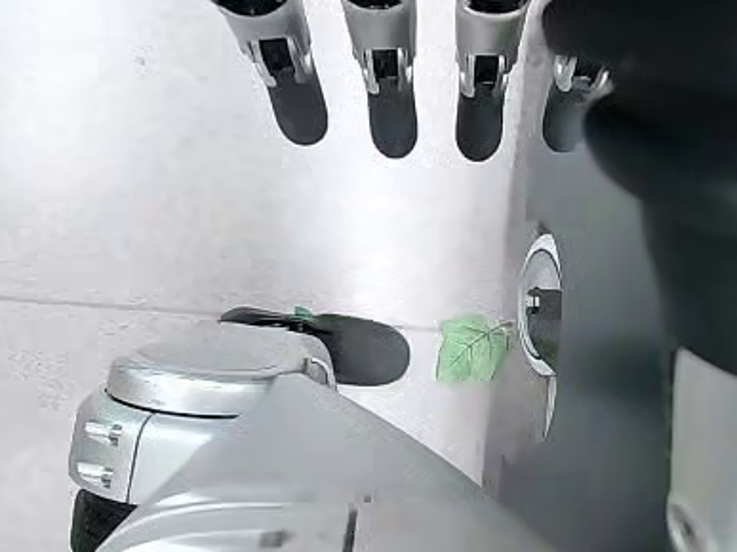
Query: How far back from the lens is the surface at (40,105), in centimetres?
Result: 65.0 centimeters
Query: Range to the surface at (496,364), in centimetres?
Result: 64.6 centimeters
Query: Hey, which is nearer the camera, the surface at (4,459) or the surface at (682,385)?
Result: the surface at (682,385)
